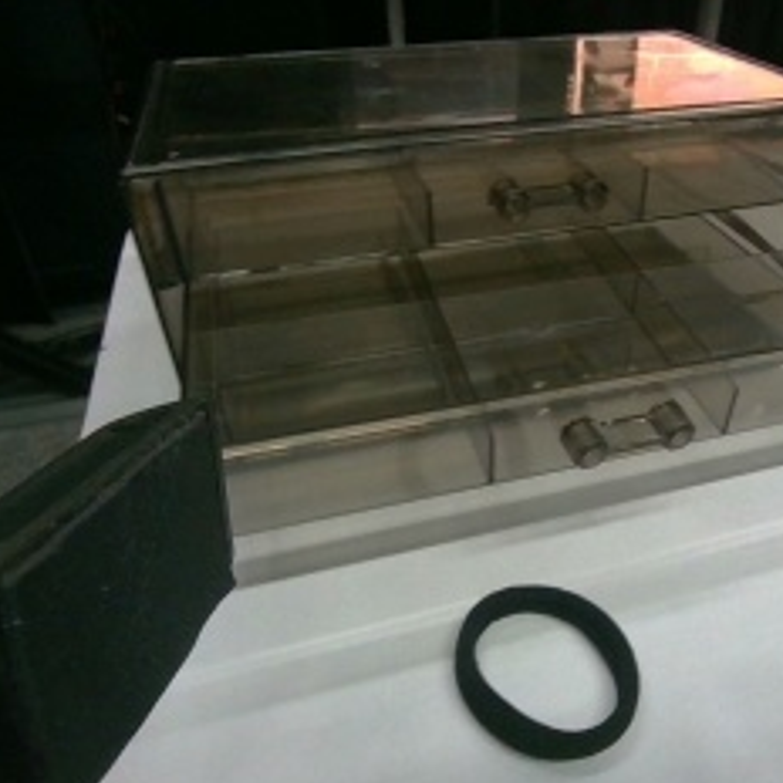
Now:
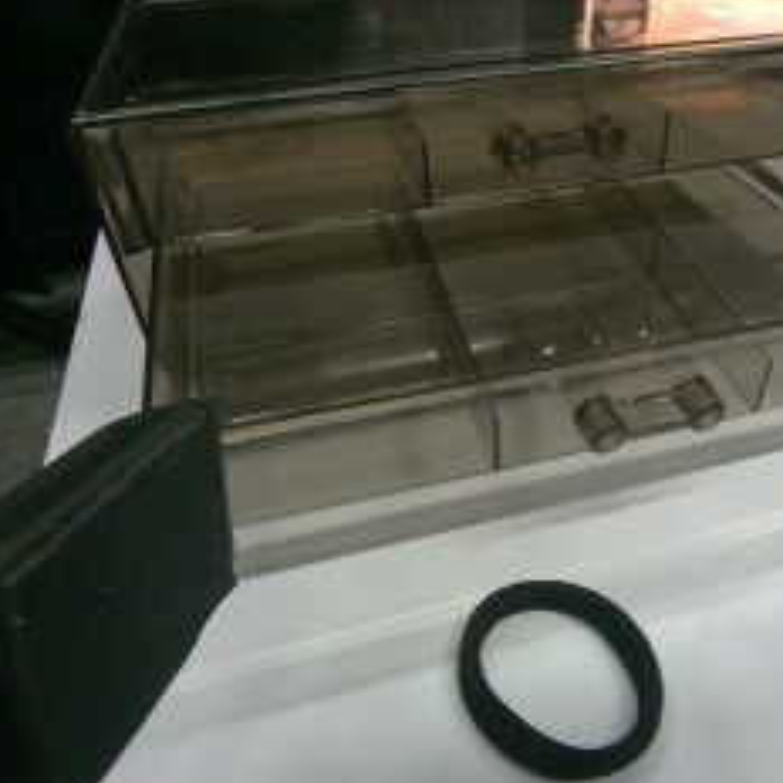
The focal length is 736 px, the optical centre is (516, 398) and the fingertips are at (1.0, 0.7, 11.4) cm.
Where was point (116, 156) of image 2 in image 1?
[157, 203]
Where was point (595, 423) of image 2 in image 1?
[579, 441]
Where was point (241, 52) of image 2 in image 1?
[265, 110]
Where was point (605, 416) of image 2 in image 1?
[588, 435]
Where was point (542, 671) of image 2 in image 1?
[532, 665]
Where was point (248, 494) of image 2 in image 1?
[258, 506]
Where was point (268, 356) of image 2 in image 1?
[283, 382]
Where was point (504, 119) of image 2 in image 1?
[499, 174]
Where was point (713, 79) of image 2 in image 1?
[689, 139]
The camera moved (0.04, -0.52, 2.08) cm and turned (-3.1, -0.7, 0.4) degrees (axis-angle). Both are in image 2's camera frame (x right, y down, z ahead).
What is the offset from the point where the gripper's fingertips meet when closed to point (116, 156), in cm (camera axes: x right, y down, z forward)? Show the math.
In image 1: (157, 203)
Lens distortion: small
Corrected for the turn = (157, 203) rotated by (3.1, 0.7, -0.4) degrees = (161, 164)
Shift in x = 161 − 116 = 45 px
Pixels from centre = 161 − 516 = -355 px
Depth = (focal length × move right − pixels from centre × move ahead) ÷ shift = (736 × 0.04 − (-355) × 2.08) ÷ 45 = (29.44 − (-738.4)) ÷ 45 = 767.84 ÷ 45 = 17.1 cm
Right of the camera ≈ -9.5 cm
Down from the camera ≈ -5.7 cm
From the fingertips = (right, down, depth) − fingertips = (-9.5, -5.7, 17.1) − (1.0, 0.7, 11.4) = (-10.5, -6.4, 5.7) cm
Between the fingers? no
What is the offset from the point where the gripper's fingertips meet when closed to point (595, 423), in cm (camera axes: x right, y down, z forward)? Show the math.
In image 1: (579, 441)
Lens distortion: small
Corrected for the turn = (579, 441) rotated by (3.1, 0.7, -0.4) degrees = (588, 401)
Shift in y = 401 − 423 = -22 px
Pixels from centre = 401 − 398 = 3 px
Depth = (focal length × move down − pixels from centre × move ahead) ÷ shift = (736 × (-0.52) − 3 × 2.08) ÷ (-22) = (-382.72 − 6.24) ÷ (-22) = -388.96 ÷ (-22) = 17.7 cm
Right of the camera = (x − centre x) × depth ÷ focal length = (595 − 516) × 17.7 ÷ 736 = 1.9 cm
Down from the camera = (y − centre y) × depth ÷ focal length = (423 − 398) × 17.7 ÷ 736 = 0.6 cm
From the fingertips = (right, down, depth) − fingertips = (1.9, 0.6, 17.7) − (1.0, 0.7, 11.4) = (0.9, -0.1, 6.3) cm
Between the fingers? no
